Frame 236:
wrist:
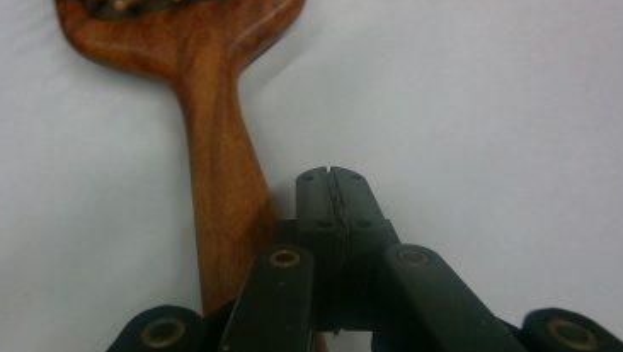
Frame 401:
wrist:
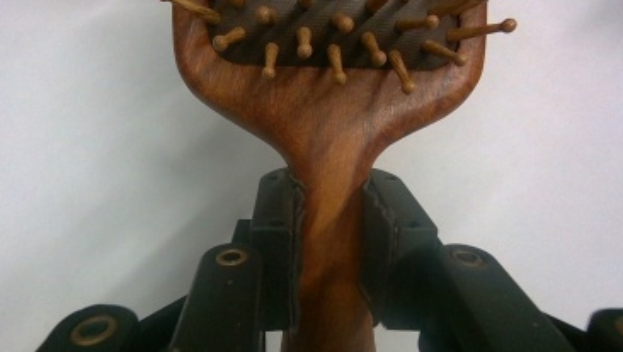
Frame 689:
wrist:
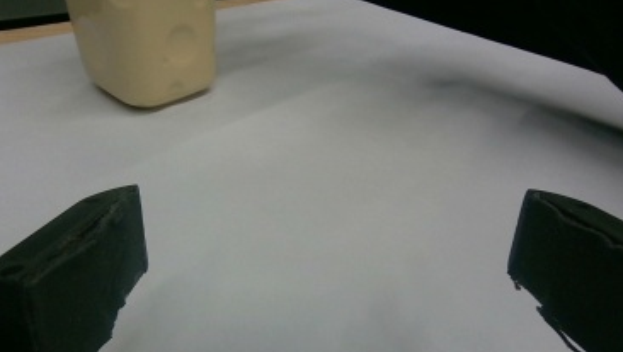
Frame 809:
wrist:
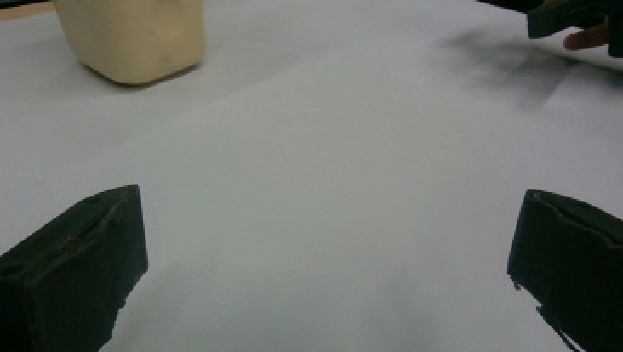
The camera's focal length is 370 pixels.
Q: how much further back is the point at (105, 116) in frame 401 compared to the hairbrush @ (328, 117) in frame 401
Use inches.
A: Just about 4.0 inches.
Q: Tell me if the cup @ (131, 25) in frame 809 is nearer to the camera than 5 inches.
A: No.
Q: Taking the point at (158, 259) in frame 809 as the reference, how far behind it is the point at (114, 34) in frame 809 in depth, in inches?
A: 2.9 inches farther.
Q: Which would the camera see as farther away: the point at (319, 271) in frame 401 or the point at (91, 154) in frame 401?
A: That's the point at (91, 154) in frame 401.
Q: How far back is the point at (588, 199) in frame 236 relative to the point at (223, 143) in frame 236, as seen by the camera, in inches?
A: by 1.4 inches
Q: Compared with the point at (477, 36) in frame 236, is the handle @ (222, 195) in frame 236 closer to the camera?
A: Yes.
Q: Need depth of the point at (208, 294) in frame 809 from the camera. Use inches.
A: Its depth is about 6.0 inches.
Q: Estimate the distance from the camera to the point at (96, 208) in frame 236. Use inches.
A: Depth: 4.6 inches.
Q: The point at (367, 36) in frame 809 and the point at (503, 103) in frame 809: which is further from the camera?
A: Farther: the point at (367, 36) in frame 809
